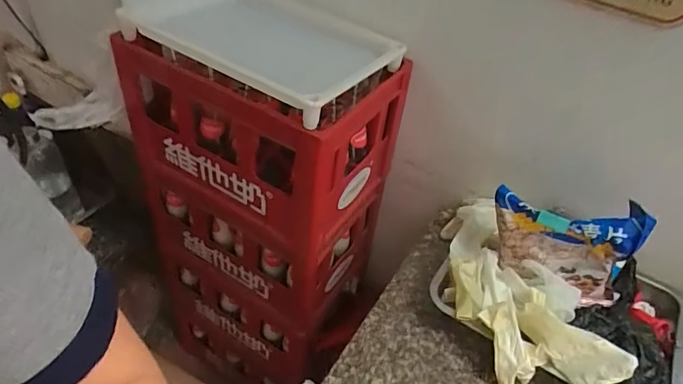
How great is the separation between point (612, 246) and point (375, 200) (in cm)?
43.9

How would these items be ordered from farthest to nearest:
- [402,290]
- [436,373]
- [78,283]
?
1. [402,290]
2. [436,373]
3. [78,283]

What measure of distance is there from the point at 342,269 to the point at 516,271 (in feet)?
1.232

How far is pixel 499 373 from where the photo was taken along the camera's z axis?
0.658 m

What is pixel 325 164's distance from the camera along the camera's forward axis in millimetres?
709

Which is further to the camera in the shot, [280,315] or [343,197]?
[280,315]

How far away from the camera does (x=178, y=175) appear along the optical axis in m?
0.899

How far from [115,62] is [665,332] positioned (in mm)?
968

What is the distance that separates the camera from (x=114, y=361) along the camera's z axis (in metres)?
0.259

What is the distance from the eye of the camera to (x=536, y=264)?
0.704m

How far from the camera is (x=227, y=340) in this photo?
1270 millimetres

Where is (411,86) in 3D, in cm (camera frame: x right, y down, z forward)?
(12.1, -18.3, 82.4)

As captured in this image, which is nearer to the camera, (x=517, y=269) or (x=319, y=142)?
(x=319, y=142)

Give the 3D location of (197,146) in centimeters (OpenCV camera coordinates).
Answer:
(-24.8, -7.8, 81.9)

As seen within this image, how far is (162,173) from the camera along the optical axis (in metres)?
0.925

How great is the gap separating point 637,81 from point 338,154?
0.451m

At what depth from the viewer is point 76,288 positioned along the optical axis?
0.241 m

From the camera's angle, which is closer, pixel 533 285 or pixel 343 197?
pixel 533 285

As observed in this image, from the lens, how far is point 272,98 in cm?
66.5

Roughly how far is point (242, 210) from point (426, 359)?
39.7 centimetres

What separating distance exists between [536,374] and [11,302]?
0.673 m

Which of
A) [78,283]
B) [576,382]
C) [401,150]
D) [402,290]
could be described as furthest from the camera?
[401,150]

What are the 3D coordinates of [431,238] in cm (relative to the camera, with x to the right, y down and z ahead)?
(16.2, 8.4, 85.6)
